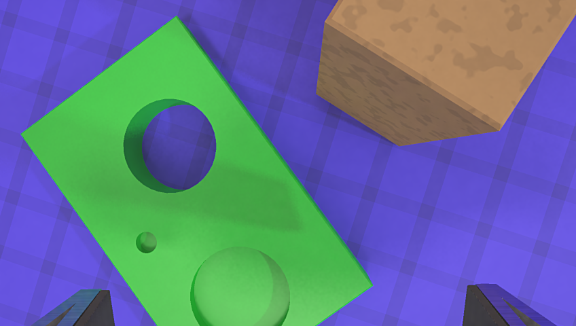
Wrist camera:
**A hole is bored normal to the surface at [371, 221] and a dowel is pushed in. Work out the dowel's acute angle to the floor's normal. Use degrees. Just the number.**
0

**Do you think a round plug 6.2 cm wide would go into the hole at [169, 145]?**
no

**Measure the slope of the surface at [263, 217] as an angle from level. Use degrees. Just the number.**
0

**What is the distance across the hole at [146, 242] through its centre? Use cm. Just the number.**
0.7

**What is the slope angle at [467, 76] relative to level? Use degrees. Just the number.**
0

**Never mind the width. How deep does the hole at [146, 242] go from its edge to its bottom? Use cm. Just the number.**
0.4

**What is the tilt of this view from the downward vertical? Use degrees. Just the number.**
3

